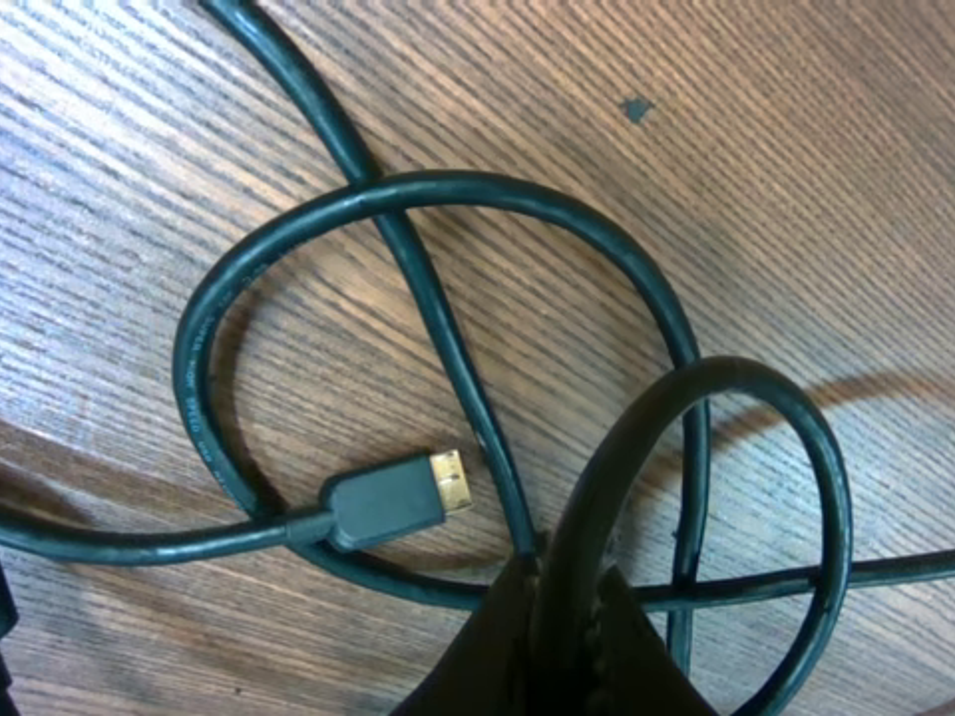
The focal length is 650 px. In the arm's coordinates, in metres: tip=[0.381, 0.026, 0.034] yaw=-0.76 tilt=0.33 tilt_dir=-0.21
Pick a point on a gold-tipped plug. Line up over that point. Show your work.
Gold-tipped plug: pixel (400, 496)
Spot straight below the gripper: (510, 464)
Gap right in the picture ~ -0.022 m
Gap up in the picture ~ -0.002 m
Picture right, in the arm's axes = (cos(yaw), sin(yaw)) = (cos(-0.76), sin(-0.76)) = (0.725, -0.689)
Picture up, in the arm's axes = (-sin(yaw), cos(yaw)) = (0.689, 0.725)
Move = gap right * picture right + gap up * picture up = -0.022 * (0.725, -0.689) + (-0.002) * (0.689, 0.725) = (-0.017, 0.014) m
Target = tip + move = (0.381, 0.026) + (-0.017, 0.014) = (0.364, 0.040) m
Length of the move = sqrt((-0.017)**2 + 0.014**2) = 0.022 m
Lined up before moving (within 0.02 m)? 0.022 >= 0.02, so no
